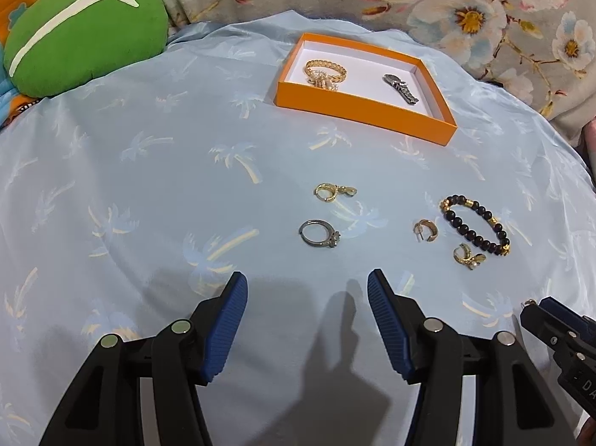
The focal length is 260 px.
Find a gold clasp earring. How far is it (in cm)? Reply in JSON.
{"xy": [333, 191], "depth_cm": 19.0}
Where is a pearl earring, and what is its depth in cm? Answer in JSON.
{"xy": [468, 256], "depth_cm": 16.5}
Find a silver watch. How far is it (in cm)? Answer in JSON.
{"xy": [401, 87], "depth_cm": 33.3}
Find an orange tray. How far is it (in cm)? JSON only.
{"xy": [360, 111], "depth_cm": 26.3}
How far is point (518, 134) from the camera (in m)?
0.34
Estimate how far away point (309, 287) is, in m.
0.14
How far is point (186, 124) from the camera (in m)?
0.22
